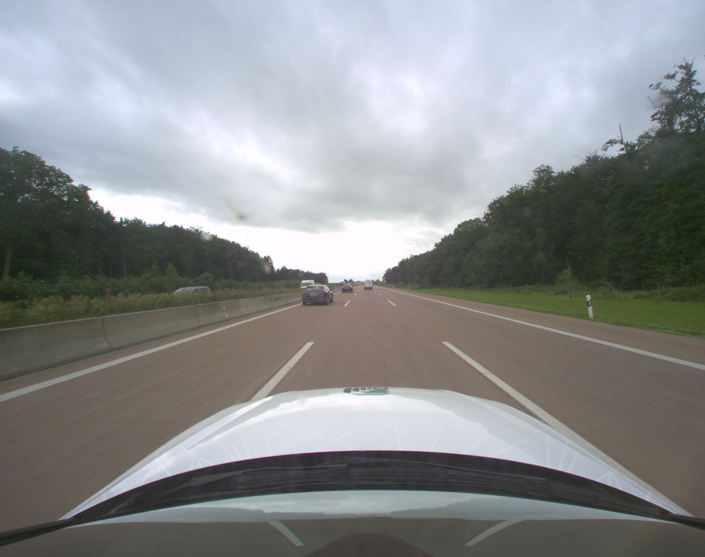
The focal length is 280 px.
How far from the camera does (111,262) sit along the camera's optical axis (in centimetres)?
7465

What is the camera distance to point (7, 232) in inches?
1916

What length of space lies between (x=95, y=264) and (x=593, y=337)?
102 metres

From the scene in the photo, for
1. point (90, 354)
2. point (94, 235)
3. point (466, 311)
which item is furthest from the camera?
point (94, 235)

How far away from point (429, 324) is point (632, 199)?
4975cm

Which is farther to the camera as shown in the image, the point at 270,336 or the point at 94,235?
the point at 94,235

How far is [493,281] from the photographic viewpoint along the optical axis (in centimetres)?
6589

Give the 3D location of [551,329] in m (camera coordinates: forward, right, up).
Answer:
(8.62, 6.36, -1.61)

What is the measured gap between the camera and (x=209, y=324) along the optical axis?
1098 cm

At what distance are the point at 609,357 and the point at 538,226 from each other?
67965 mm

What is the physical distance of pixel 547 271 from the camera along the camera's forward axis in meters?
54.0

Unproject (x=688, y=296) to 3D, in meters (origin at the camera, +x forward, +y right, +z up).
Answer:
(24.44, 31.04, -1.65)

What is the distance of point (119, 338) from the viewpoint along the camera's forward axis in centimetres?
714

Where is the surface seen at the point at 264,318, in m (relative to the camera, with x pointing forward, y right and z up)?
(12.61, -3.90, -1.80)

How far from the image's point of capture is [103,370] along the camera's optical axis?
532 cm

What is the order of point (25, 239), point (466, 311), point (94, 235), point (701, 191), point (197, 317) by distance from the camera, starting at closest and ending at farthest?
point (197, 317) < point (466, 311) < point (701, 191) < point (25, 239) < point (94, 235)

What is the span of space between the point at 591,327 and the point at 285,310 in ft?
47.6

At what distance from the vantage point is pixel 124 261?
79.1 metres

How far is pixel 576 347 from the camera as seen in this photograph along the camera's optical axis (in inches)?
245

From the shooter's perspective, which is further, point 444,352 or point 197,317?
point 197,317

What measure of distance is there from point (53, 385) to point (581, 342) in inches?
422

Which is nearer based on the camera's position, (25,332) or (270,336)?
(25,332)

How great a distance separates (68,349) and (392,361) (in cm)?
668
